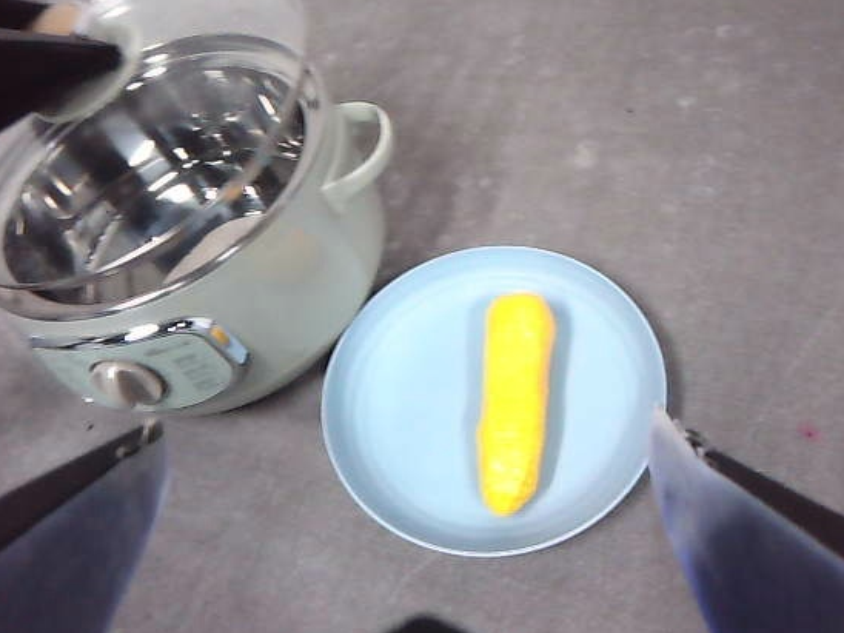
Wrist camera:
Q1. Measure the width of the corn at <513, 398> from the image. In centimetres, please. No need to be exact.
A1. Just about 4 cm.

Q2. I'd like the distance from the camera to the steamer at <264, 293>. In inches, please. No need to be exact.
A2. 15 in, roughly.

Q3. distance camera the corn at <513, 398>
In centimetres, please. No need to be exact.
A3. 38 cm, roughly.

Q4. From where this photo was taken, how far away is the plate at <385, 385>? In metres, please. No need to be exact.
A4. Approximately 0.44 m.

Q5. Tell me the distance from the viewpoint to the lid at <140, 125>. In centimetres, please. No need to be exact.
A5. The lid at <140, 125> sits about 50 cm away.

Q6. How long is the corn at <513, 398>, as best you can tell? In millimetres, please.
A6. Maybe 130 mm.

